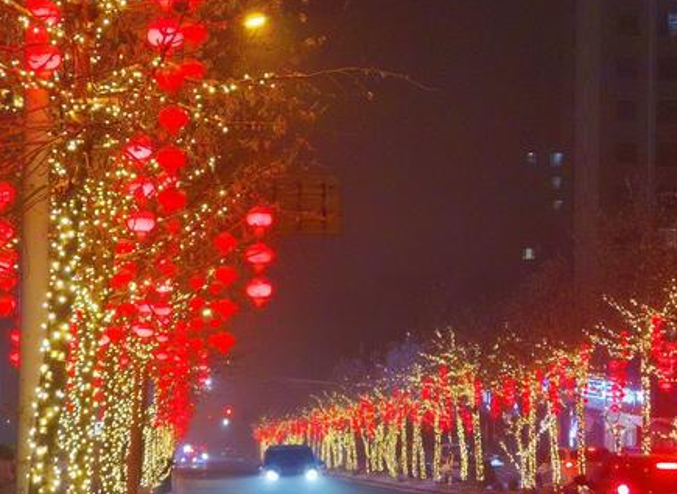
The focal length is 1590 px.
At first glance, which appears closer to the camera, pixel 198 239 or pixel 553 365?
pixel 198 239

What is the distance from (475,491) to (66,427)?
167 feet

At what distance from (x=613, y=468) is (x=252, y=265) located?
8.63m

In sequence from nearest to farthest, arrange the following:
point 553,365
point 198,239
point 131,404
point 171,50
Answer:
point 171,50 < point 198,239 < point 131,404 < point 553,365

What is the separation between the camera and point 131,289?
16.9m

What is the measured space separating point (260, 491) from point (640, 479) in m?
41.2

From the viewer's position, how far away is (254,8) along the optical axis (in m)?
13.2

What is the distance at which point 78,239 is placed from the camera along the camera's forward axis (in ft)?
38.0

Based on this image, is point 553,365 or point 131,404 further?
point 553,365

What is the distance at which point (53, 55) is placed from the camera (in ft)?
36.5

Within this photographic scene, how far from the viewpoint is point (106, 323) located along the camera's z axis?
55.2 feet

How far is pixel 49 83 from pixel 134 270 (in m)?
6.48

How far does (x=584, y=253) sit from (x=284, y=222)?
38.4 meters

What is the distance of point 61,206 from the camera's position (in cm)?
1186

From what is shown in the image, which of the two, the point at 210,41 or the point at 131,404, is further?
the point at 131,404

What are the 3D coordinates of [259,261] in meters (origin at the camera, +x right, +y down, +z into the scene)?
(-0.97, 0.17, 19.45)

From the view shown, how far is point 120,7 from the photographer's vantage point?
11.3m

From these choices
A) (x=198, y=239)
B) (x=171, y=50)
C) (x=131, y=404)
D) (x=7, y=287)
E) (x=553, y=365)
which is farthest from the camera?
(x=553, y=365)

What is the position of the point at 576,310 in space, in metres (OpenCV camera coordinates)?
(7.34, 1.97, 48.94)

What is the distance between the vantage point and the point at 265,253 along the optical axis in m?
19.3

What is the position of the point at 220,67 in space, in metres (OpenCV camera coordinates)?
(-1.32, -2.00, 17.76)

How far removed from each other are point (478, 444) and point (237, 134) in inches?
1896

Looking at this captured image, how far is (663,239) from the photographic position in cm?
4341
